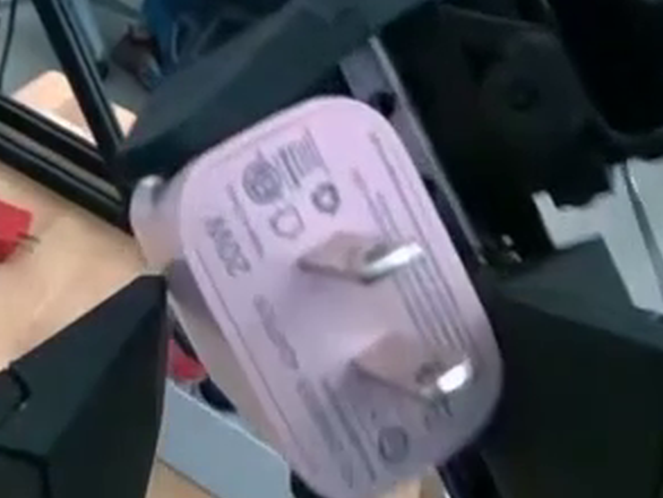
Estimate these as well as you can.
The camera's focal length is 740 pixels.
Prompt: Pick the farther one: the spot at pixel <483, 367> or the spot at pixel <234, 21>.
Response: The spot at pixel <234, 21> is the more distant one.

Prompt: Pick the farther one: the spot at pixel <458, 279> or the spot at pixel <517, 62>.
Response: The spot at pixel <517, 62> is the more distant one.

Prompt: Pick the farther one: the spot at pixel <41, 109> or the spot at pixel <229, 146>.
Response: The spot at pixel <41, 109> is the more distant one.

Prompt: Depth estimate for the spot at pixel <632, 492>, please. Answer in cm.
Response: Depth: 6.8cm.

